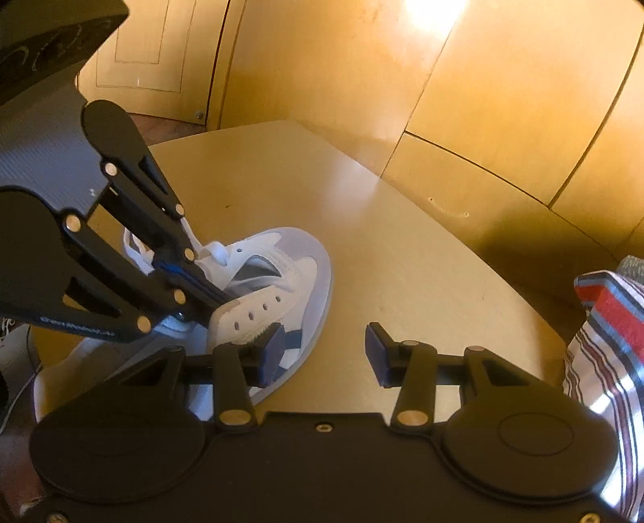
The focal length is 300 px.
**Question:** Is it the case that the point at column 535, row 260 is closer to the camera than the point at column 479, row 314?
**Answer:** No.

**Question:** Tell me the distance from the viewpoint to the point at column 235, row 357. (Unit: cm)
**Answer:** 8.8 cm.

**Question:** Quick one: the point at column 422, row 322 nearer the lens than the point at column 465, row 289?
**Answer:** Yes.

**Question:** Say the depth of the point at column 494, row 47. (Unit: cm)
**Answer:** 35.5 cm.

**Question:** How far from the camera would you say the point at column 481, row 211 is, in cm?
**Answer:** 59.6 cm.

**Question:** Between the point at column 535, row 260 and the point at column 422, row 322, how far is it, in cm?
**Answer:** 65.4 cm.

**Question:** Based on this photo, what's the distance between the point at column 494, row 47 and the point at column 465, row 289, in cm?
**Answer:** 44.5 cm.

